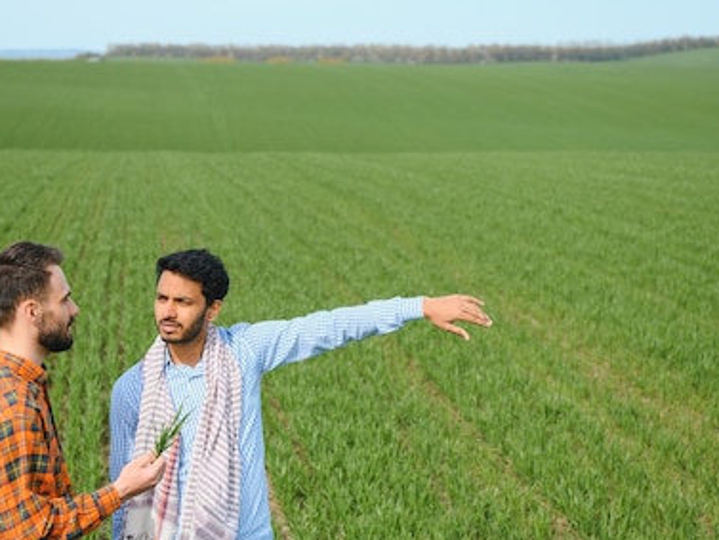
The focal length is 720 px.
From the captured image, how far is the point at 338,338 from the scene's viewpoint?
10.2 feet

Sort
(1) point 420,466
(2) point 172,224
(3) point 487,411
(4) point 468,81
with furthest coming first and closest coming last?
1. (4) point 468,81
2. (2) point 172,224
3. (3) point 487,411
4. (1) point 420,466

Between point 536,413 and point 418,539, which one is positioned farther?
point 536,413

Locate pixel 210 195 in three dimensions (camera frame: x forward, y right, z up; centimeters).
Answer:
(2518, -522, 260)

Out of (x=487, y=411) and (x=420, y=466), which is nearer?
(x=420, y=466)

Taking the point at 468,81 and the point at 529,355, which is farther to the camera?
the point at 468,81

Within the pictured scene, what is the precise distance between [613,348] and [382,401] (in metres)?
3.85

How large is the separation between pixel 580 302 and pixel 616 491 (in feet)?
21.1

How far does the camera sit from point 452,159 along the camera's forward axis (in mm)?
36984

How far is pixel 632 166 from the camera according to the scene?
3340cm

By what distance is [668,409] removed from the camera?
26.8ft

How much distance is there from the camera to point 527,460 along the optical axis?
21.9ft

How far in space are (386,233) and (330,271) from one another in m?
4.35

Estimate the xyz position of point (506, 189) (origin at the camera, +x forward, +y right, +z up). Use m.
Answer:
(25.89, 5.20, 2.83)

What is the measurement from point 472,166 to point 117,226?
1816 centimetres

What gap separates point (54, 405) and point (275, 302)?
15.2ft

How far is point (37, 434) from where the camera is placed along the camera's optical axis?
2.36 m

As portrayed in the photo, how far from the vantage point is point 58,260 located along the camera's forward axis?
8.44 ft

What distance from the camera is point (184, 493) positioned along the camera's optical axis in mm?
2786

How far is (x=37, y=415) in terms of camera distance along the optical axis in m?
2.38

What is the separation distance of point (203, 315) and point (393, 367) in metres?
6.94

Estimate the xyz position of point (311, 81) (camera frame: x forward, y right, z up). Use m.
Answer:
(77.18, -5.11, 20.05)

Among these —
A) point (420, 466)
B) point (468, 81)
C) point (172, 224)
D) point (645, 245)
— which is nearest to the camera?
point (420, 466)
